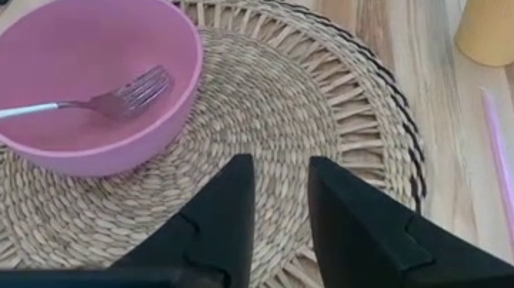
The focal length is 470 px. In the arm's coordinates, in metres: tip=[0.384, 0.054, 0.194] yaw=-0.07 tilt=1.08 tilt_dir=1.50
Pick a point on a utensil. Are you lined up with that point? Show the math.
Utensil: at (124, 101)
Going straight down, the gripper lands: below the picture
Gap right in the picture ≈ -0.094 m
Gap up in the picture ≈ 0.168 m
Picture right, in the arm's axes = (cos(yaw), sin(yaw)) = (cos(-0.07), sin(-0.07)) = (0.998, -0.070)
Picture up, in the arm's axes = (-sin(yaw), cos(yaw)) = (0.070, 0.998)
Move = gap right × picture right + gap up × picture up = -0.094 × (0.998, -0.070) + 0.168 × (0.070, 0.998) = (-0.082, 0.174) m
Target = tip + move = (0.384, 0.054) + (-0.082, 0.174) = (0.302, 0.228) m
Length of the move = √((-0.082)² + 0.174²) = 0.192 m
Lined up (within 0.02 m)? 0.192 ≥ 0.02, so no
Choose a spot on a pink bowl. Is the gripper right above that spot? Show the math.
Pink bowl: at (89, 40)
Going straight down, the gripper lands: below the picture
Gap right in the picture ≈ -0.124 m
Gap up in the picture ≈ 0.208 m
Picture right, in the arm's axes = (cos(yaw), sin(yaw)) = (cos(-0.07), sin(-0.07)) = (0.998, -0.070)
Picture up, in the arm's axes = (-sin(yaw), cos(yaw)) = (0.070, 0.998)
Move = gap right × picture right + gap up × picture up = -0.124 × (0.998, -0.070) + 0.208 × (0.070, 0.998) = (-0.109, 0.216) m
Target = tip + move = (0.384, 0.054) + (-0.109, 0.216) = (0.275, 0.270) m
Length of the move = √((-0.109)² + 0.216²) = 0.242 m
Lined up (within 0.02 m)? 0.242 ≥ 0.02, so no
